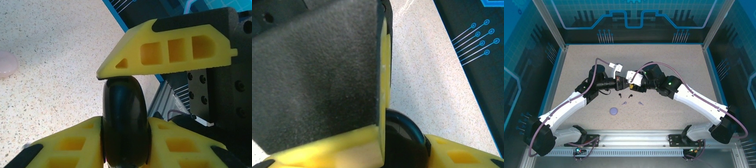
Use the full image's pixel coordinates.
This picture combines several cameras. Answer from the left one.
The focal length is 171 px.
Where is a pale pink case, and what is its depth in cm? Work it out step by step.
Position in the image: (0, 64)
Endpoints: (1, 50), (1, 78)
Size in pixels = 78 - 50 = 28 px
Actual size ~ 4.8 cm
Distance from the camera = focal length * actual size / size in pixels = 171 * 4.8 / 28 = 29.3 cm
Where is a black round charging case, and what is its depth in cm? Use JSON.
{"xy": [123, 121], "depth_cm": 7.1}
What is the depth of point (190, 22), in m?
0.076
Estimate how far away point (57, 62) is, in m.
0.391
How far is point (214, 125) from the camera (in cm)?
12.2
